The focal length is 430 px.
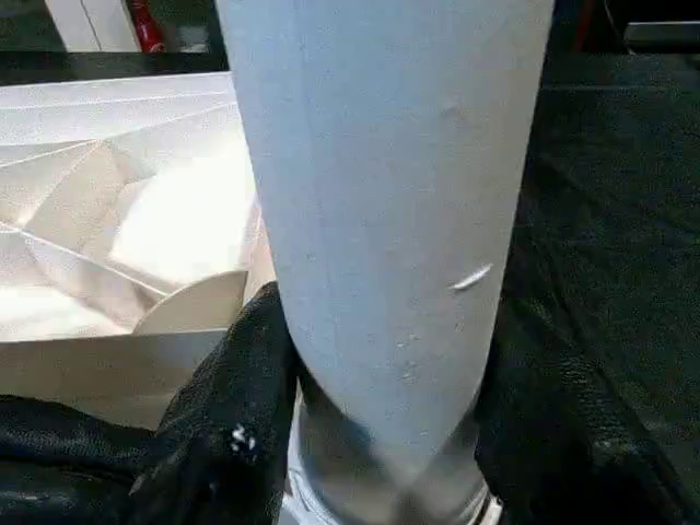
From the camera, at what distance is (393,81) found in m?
0.047

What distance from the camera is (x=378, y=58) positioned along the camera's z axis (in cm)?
4.6

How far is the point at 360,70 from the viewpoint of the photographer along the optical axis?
0.046 metres

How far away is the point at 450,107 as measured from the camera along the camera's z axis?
0.049 m

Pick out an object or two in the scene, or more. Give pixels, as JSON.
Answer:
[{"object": "leg", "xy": [383, 186]}]

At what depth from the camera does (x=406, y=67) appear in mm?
46
